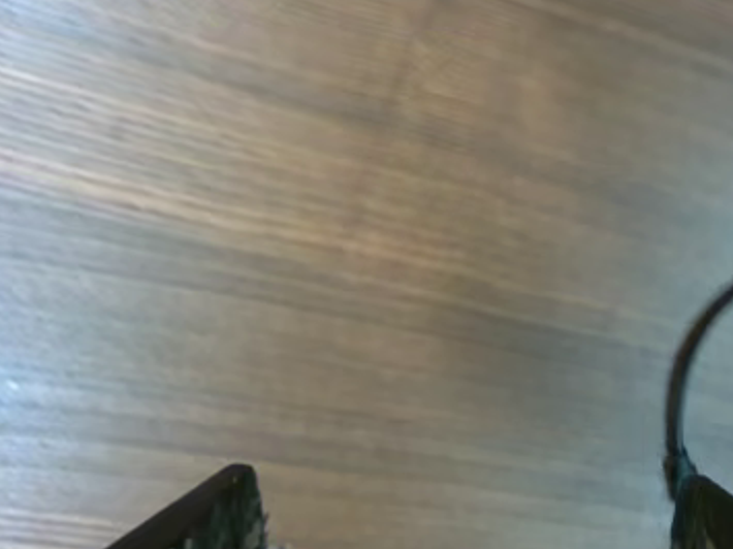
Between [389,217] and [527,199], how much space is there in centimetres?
4.9

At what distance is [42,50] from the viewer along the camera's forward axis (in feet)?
0.68

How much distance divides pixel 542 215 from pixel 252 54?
10.9 cm

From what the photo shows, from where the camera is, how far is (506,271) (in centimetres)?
23.9

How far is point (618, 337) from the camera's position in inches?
9.95

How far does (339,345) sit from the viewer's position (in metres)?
0.25

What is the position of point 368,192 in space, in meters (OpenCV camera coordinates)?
(0.001, -0.027, 0.226)

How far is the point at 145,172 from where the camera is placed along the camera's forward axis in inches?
8.69

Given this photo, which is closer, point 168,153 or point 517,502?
point 168,153

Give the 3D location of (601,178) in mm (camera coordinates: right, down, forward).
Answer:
(83, -34, 228)

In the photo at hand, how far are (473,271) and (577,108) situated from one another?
0.220 feet

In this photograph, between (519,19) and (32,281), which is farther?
(32,281)

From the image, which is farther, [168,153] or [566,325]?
[566,325]

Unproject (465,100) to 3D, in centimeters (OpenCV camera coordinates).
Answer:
(3.3, -5.7, 21.6)

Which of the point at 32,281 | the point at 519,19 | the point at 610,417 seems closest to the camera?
the point at 519,19

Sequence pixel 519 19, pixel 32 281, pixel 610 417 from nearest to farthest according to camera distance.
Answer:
1. pixel 519 19
2. pixel 32 281
3. pixel 610 417

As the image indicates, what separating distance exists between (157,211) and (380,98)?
0.08 metres

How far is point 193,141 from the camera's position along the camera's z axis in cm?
21.8

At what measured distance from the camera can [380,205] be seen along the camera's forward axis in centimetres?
22.8

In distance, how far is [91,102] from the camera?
21.3cm

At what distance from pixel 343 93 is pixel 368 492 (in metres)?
0.16

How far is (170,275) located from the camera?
0.768 feet

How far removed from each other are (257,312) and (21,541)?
0.13 m
